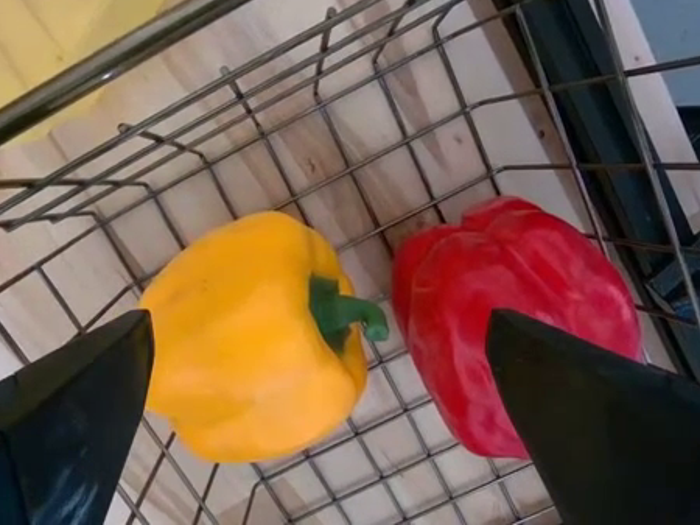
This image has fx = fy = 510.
How far do I shift left or right to line up with the lobed red pepper at [511, 260]? Use m. Round it.
right: 0.06 metres

Quick check: fingertips to the lobed red pepper at [511, 260], along the approach axis, how far? Use m. Round it.
approximately 0.05 metres

Estimate how far the smooth yellow pepper at [243, 331] sits to the left or right of the gripper tips. Use m. Round it.
left: 0.02 metres

